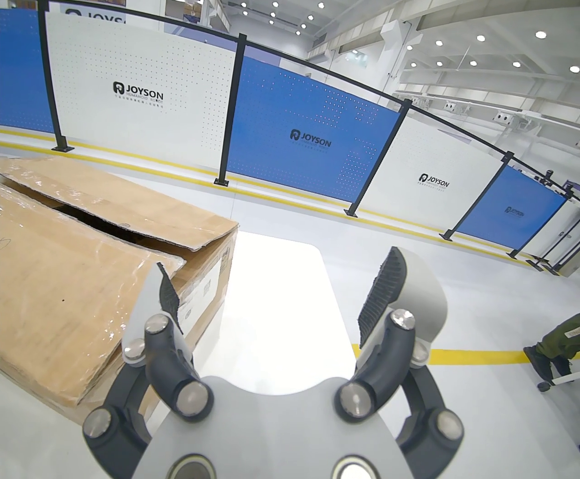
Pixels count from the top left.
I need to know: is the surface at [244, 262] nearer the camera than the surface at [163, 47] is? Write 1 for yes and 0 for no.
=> 1
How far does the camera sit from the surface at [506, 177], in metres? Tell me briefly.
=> Estimated at 2.35 m.
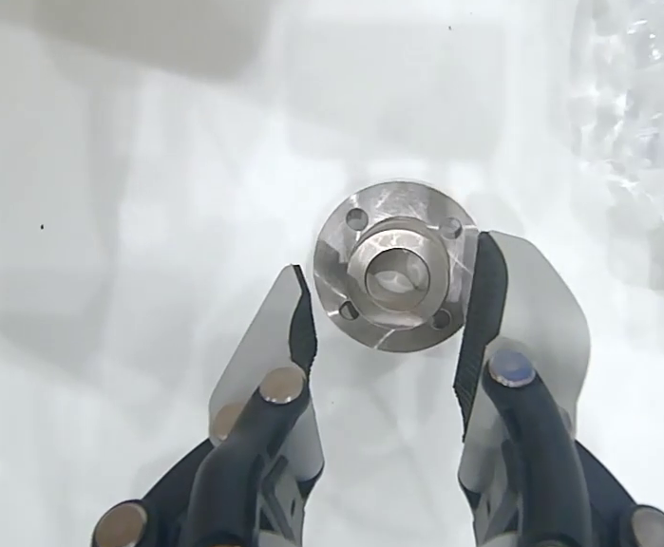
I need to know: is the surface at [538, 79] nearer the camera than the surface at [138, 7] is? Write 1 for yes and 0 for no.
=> 1
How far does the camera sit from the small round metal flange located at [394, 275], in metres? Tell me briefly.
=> Estimated at 0.15 m.
